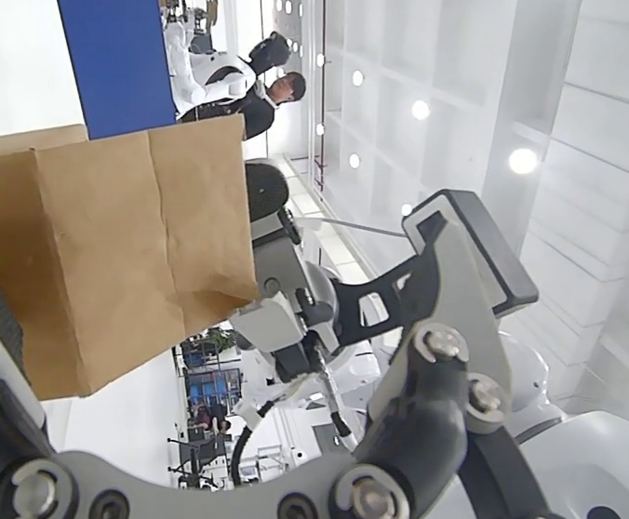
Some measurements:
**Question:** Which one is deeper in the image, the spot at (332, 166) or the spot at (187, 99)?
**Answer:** The spot at (332, 166).

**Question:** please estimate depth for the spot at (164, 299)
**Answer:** 156 millimeters.

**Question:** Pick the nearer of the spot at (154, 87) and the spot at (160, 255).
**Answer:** The spot at (160, 255).

